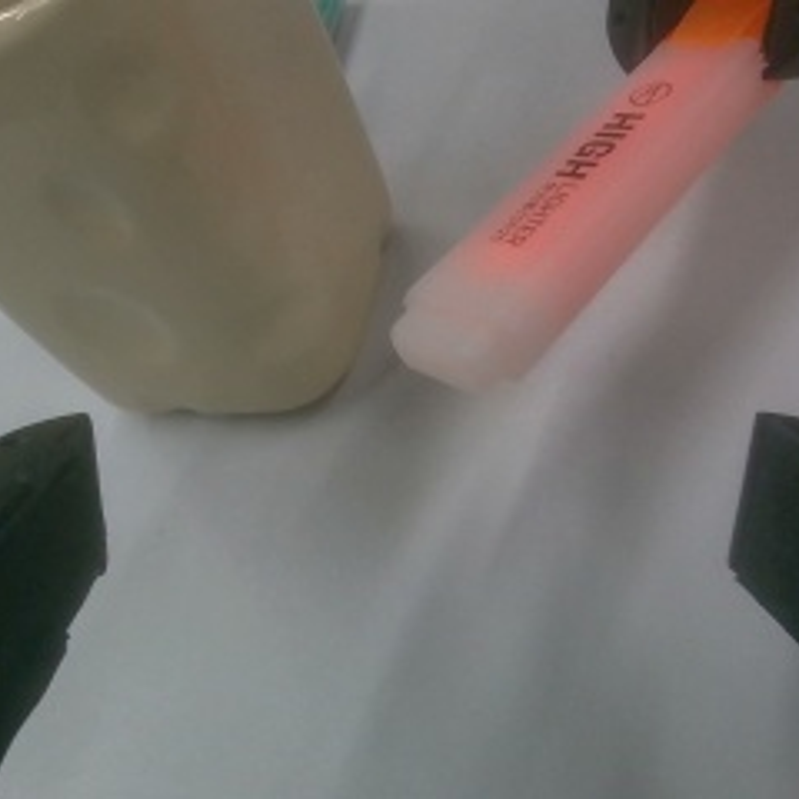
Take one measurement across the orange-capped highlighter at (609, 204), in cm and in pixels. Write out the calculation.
Actual size: about 2.1 cm
Endpoints: (557, 153), (642, 237)
Size in the image = sqrt((642 - 557)^2 + (237 - 153)^2) = 120 px
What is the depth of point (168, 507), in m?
0.186
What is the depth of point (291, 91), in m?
0.150
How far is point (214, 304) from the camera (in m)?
0.147
